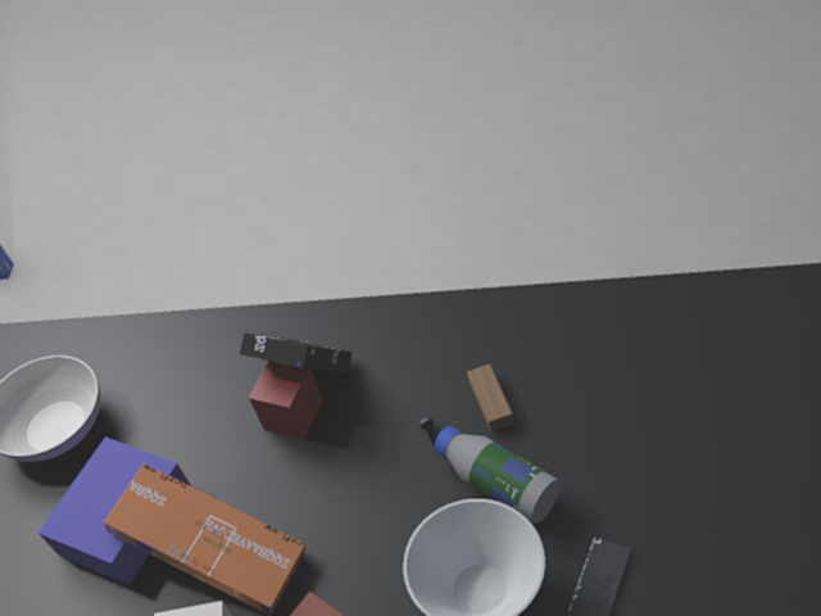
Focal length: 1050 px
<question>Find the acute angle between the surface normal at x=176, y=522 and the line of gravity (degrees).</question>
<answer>18°</answer>
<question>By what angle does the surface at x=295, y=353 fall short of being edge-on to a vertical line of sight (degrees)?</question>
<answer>55°</answer>
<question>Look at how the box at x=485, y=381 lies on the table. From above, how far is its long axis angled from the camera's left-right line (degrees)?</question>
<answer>73°</answer>
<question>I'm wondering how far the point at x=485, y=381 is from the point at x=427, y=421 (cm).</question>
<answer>7.2cm</answer>
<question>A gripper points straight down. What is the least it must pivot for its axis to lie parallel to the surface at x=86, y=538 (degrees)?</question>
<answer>90°</answer>
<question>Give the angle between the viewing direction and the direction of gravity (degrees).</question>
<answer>41°</answer>
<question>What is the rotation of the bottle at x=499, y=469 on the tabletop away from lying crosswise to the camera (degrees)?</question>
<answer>40°</answer>
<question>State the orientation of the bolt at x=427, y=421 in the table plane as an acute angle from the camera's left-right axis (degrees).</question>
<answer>71°</answer>
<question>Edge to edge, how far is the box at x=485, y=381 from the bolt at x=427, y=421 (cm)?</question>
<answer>5.1cm</answer>
